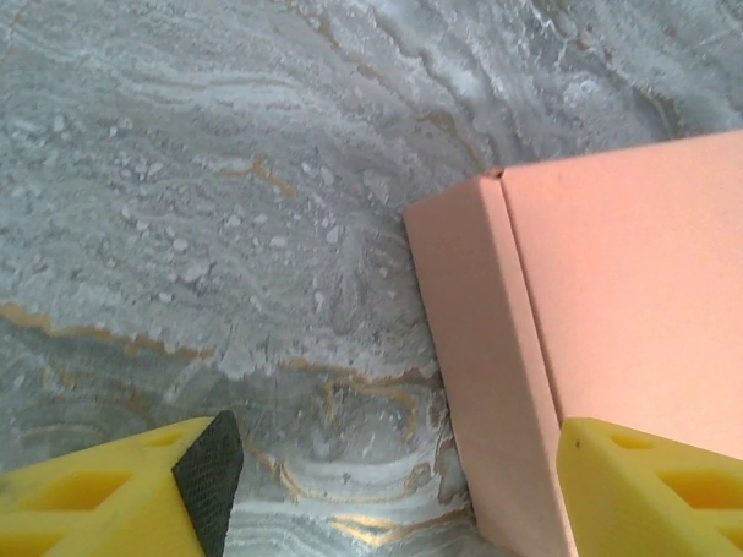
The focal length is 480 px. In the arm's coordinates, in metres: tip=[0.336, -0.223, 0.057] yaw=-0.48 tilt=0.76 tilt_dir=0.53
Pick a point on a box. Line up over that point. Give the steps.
Box: at (597, 287)
Where the gripper would land: (326, 418)
Offset right in the image ~ 0.053 m
Offset up in the image ~ 0.033 m
Image right, in the arm's axes = (cos(yaw), sin(yaw)) = (cos(-0.48), sin(-0.48)) = (0.887, -0.462)
Image up, in the arm's axes = (-sin(yaw), cos(yaw)) = (0.462, 0.887)
Move = offset right * image right + offset up * image up = 0.053 * (0.887, -0.462) + 0.033 * (0.462, 0.887) = (0.062, 0.005) m
Target = tip + move = (0.336, -0.223) + (0.062, 0.005) = (0.398, -0.218) m
Length of the move = sqrt(0.062**2 + 0.005**2) = 0.062 m
Lined up already (within 0.02 m)? 0.062 >= 0.02, so no
